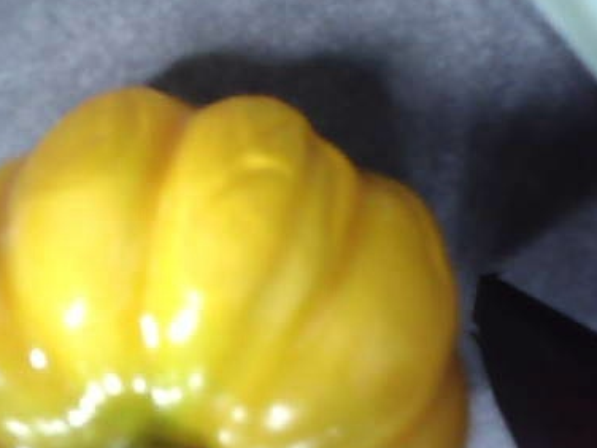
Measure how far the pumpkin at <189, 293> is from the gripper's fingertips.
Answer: Estimated at 44 millimeters.
